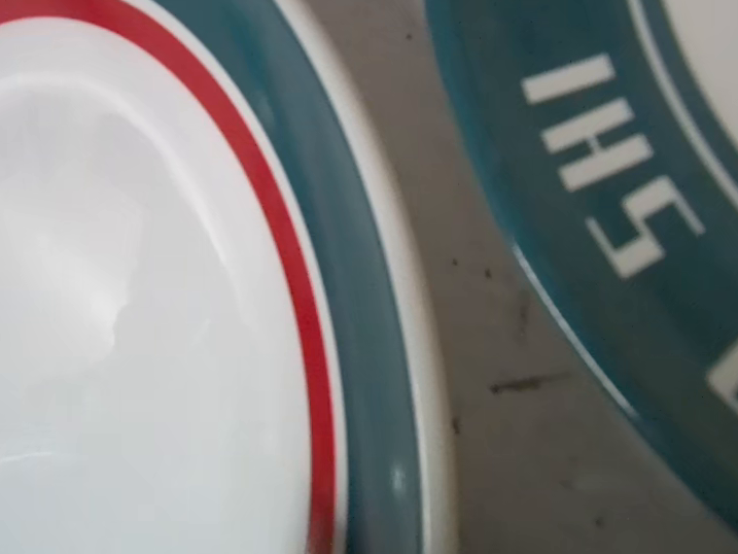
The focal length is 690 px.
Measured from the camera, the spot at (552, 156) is 80mm away.
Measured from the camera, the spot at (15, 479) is 138mm away.
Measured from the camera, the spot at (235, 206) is 104mm away.
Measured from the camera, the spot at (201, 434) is 113mm away.
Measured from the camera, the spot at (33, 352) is 134mm away.
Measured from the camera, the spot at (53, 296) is 131mm away.
